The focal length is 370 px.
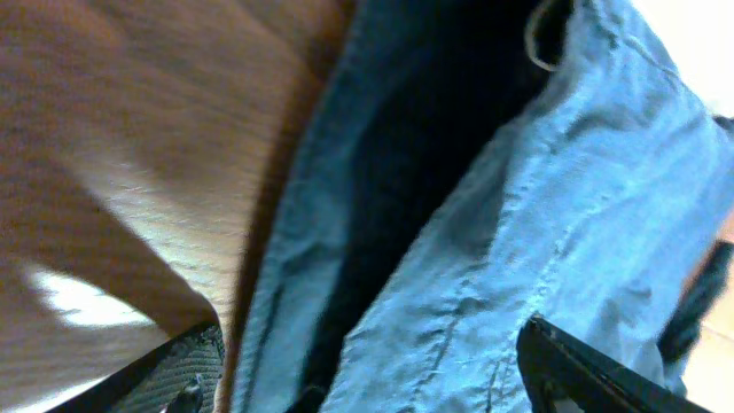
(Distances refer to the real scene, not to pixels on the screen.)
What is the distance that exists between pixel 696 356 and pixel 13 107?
1.007 meters

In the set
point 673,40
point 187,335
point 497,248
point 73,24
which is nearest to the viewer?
point 73,24

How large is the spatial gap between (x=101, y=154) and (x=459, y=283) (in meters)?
0.119

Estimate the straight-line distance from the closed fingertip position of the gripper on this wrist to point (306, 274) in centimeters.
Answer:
2.4

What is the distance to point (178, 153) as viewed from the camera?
0.076m

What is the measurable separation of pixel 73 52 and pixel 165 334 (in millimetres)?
63

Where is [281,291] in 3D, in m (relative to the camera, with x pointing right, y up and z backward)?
(-0.024, -0.023, -0.102)

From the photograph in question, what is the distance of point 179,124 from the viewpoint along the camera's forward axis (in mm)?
75

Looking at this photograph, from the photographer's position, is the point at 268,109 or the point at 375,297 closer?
the point at 268,109

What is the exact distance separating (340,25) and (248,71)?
0.98 inches

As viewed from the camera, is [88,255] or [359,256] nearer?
[88,255]

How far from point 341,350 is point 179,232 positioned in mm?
66

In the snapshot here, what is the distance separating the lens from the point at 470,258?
0.141 m

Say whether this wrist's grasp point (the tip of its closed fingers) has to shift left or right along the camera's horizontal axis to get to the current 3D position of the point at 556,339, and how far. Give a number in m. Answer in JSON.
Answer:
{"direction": "right", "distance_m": 0.041}

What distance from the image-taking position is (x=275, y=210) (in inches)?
3.75

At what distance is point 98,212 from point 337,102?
56 mm

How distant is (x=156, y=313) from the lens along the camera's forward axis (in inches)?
3.38

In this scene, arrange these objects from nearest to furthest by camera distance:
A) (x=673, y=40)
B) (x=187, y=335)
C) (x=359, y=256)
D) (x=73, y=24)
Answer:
(x=73, y=24), (x=187, y=335), (x=359, y=256), (x=673, y=40)

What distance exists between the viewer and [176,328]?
0.090m

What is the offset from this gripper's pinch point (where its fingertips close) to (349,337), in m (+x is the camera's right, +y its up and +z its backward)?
(-0.006, -0.008, -0.025)

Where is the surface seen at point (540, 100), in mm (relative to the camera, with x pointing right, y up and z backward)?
(63, 40, -138)

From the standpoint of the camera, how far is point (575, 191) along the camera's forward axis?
18.1 centimetres

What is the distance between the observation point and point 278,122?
87 millimetres

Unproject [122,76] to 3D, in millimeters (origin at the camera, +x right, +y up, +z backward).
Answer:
(-44, 24, -66)

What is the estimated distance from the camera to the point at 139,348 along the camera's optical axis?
0.086 m

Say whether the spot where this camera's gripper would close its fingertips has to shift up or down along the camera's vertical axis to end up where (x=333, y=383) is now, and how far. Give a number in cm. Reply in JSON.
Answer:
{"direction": "down", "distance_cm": 2.5}

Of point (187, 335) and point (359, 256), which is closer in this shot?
point (187, 335)
